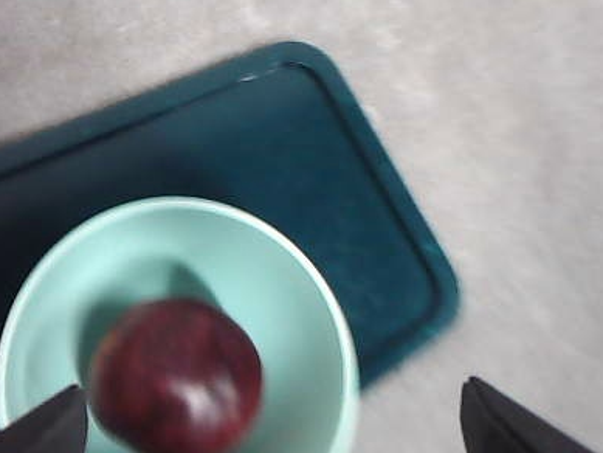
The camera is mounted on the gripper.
Tell the distance of the fingers tips to the plum near (179, 380). (Unit: millimeters) Answer in a sentence. -> The plum near (179, 380) is located 131 mm from the end effector's fingertips.
Before grasping the pale green bowl near (312, 311), should you move the gripper right? -> yes
What forward distance along the approach axis separates the fingertips from the pale green bowl near (312, 311) (millimeters)? Answer in a sentence. -> Along where the gripper points, the separation between its tips and the pale green bowl near (312, 311) is 137 mm.
